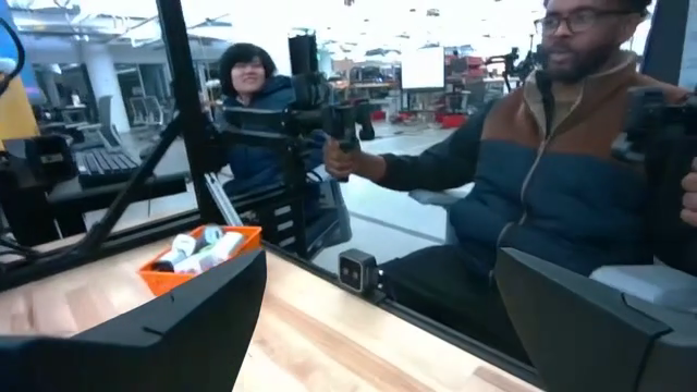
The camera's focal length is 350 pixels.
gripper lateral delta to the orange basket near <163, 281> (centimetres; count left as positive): 25
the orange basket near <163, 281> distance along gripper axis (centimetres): 29
